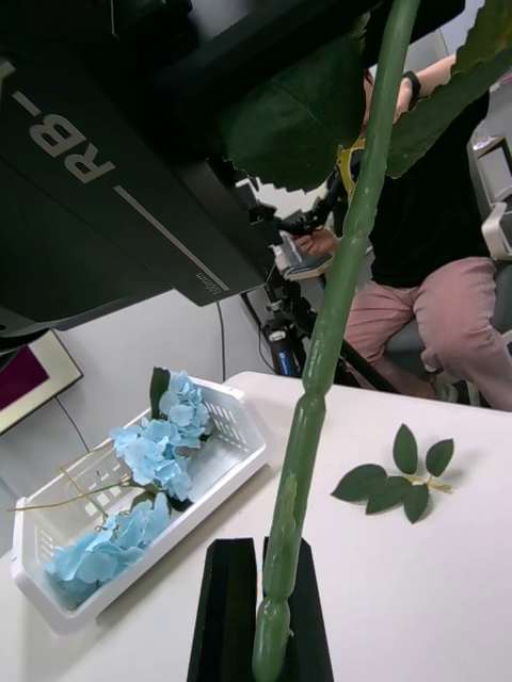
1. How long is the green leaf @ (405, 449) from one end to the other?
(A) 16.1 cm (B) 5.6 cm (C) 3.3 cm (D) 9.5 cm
B
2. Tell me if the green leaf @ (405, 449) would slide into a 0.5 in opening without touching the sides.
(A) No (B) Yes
A
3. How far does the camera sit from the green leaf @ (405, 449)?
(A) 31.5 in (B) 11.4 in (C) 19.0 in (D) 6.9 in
C
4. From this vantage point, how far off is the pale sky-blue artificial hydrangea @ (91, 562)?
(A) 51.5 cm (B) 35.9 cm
A
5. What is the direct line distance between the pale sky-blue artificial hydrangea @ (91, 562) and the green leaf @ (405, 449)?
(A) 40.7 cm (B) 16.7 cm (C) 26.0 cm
A
